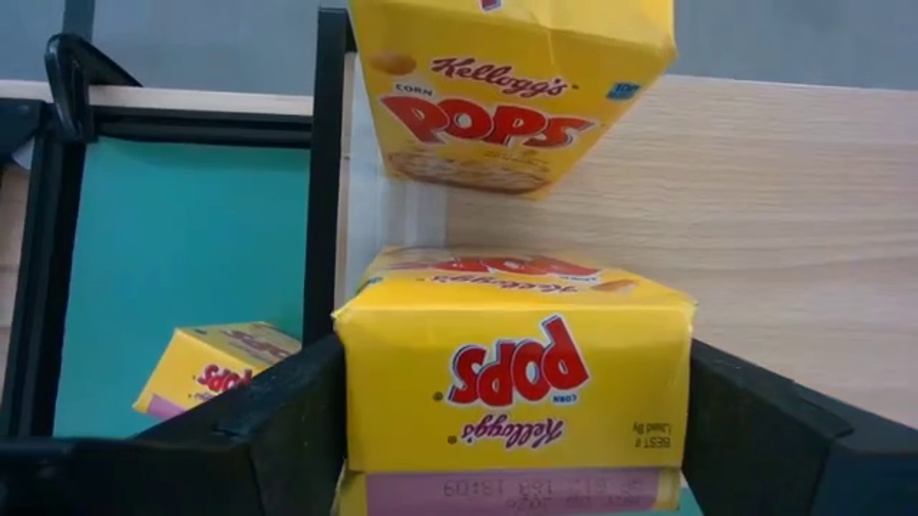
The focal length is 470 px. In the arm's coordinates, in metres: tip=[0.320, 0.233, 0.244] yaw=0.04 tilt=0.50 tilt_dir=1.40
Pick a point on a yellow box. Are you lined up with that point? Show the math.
Yellow box: pixel (518, 380)
Where the gripper would land: (505, 343)
Gap right in the picture ≈ -0.003 m
Gap up in the picture ≈ -0.005 m
Picture right, in the arm's axes = (cos(yaw), sin(yaw)) = (cos(0.04), sin(0.04)) = (0.999, 0.040)
Picture up, in the arm's axes = (-sin(yaw), cos(yaw)) = (-0.040, 0.999)
Move = gap right × picture right + gap up × picture up = -0.003 × (0.999, 0.040) + (-0.005) × (-0.040, 0.999) = (-0.003, -0.005) m
Goal = tip + move = (0.320, 0.233) + (-0.003, -0.005) = (0.317, 0.228) m
Length of the move = √((-0.003)² + (-0.005)²) = 0.006 m
Lined up (within 0.02 m)? 0.006 < 0.02, so yes
